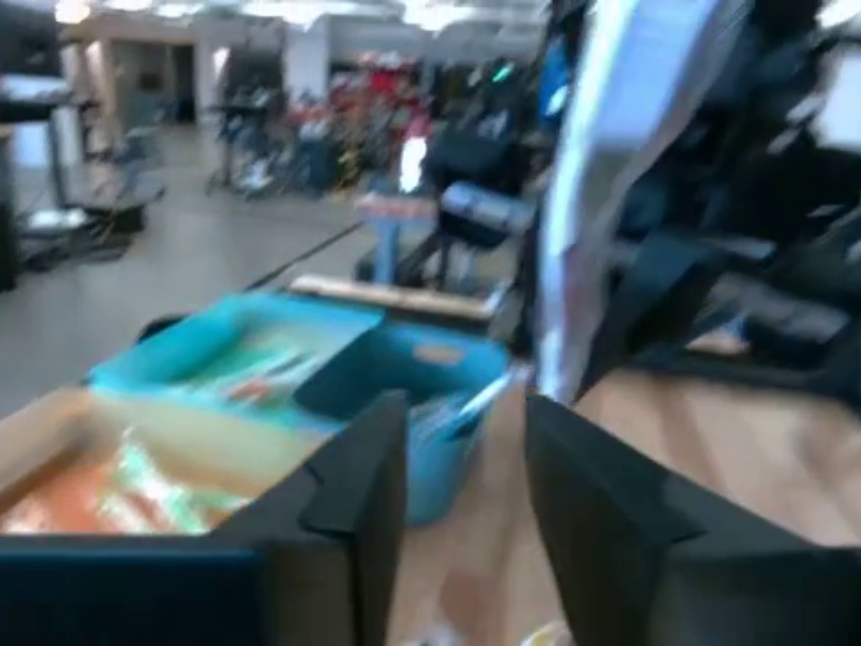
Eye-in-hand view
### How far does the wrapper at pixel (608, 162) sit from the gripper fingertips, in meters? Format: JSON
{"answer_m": 0.061}

